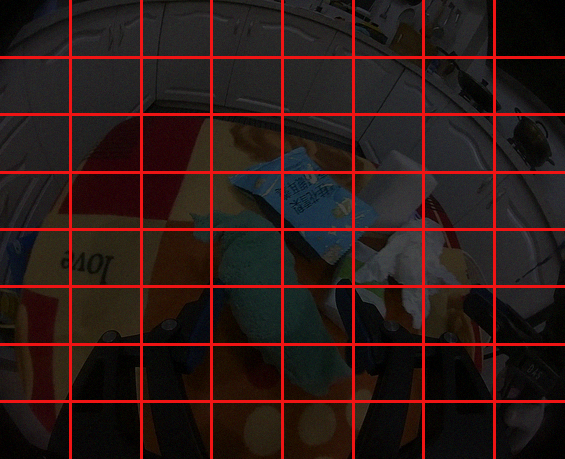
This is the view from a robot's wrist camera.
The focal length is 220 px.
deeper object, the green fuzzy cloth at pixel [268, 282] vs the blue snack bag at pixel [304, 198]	the blue snack bag
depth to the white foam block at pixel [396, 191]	17.4 centimetres
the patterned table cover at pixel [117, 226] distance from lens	14.6 centimetres
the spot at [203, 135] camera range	23.4 centimetres
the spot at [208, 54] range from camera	82.5 centimetres
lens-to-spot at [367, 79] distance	96.3 centimetres
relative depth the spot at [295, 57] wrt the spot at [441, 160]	17.9 centimetres
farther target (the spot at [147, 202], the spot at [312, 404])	the spot at [147, 202]
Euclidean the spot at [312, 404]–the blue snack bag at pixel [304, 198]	16.2 centimetres
